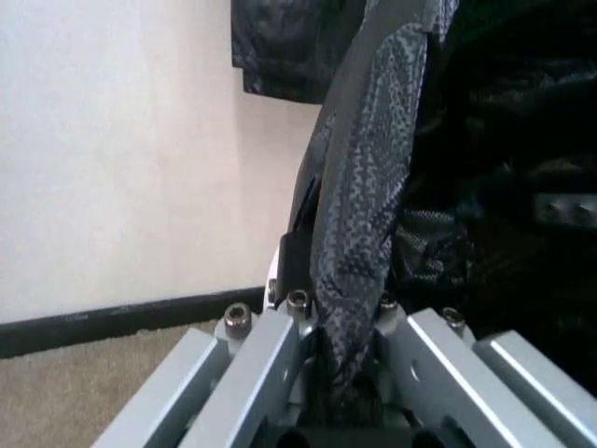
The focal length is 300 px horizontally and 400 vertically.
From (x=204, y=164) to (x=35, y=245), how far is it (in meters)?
0.244

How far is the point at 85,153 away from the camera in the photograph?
1.213ft

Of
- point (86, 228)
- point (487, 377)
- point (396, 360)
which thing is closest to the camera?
point (487, 377)

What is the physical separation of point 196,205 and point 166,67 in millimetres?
152

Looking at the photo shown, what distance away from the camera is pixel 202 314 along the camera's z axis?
54.4cm

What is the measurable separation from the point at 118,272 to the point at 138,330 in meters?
0.100

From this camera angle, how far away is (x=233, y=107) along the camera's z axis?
39.6 cm

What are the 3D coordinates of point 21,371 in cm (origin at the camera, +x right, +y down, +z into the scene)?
(-41.7, 16.6, 45.3)

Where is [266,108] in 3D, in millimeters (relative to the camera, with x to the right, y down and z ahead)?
(-42, -119, 410)

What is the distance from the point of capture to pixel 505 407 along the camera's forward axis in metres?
0.058

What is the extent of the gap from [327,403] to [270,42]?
0.266 m

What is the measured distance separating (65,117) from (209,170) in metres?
0.169

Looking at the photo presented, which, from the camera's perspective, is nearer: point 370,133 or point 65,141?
point 370,133

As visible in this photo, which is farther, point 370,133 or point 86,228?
point 86,228

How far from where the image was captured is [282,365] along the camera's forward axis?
7.6 cm

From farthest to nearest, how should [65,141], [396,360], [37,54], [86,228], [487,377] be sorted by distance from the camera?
[86,228] > [65,141] > [37,54] > [396,360] > [487,377]

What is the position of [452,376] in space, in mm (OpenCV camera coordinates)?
(33, 24, 64)

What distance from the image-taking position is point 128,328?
51.1 cm

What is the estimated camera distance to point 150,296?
0.504 m

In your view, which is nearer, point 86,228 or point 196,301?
point 86,228

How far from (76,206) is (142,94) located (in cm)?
15.2

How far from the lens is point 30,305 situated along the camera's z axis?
1.470 ft

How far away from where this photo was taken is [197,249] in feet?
1.589
